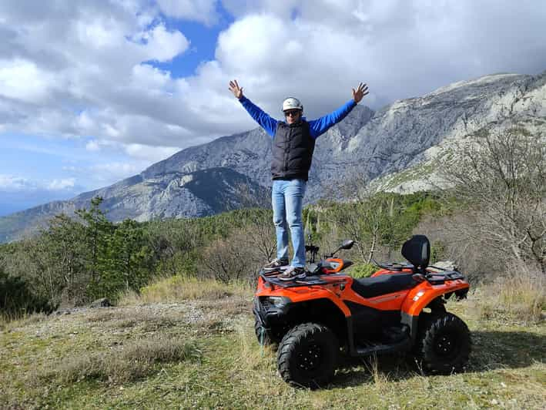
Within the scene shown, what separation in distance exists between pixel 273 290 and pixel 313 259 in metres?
1.09

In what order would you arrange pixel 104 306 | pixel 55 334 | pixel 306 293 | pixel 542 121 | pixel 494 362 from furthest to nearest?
pixel 542 121, pixel 104 306, pixel 55 334, pixel 494 362, pixel 306 293

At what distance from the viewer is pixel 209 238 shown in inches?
1885

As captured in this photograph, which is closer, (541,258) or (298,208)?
(298,208)

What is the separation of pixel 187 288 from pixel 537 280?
7.68 m

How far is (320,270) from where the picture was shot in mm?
4035

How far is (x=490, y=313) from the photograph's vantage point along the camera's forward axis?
608 cm

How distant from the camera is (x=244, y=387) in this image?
360 centimetres

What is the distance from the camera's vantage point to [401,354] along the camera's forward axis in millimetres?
4348

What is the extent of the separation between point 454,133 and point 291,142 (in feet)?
44.3

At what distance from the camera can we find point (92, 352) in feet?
14.3

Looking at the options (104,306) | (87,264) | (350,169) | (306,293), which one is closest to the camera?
(306,293)

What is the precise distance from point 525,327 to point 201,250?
38587 mm

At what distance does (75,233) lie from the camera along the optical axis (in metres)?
32.8

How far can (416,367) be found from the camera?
13.5ft

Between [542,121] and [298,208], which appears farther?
[542,121]

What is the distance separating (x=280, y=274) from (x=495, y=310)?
4600mm

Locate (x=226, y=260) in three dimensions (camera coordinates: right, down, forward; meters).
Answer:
(-4.50, 5.43, 34.91)

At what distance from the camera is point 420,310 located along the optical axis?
3996 millimetres

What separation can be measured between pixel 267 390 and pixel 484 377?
93.7 inches

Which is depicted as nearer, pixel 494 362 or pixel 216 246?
pixel 494 362

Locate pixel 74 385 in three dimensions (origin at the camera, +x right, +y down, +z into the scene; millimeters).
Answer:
(-1929, 1754, 3482)

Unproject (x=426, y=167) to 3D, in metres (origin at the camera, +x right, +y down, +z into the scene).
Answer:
(6.65, -1.62, 15.56)
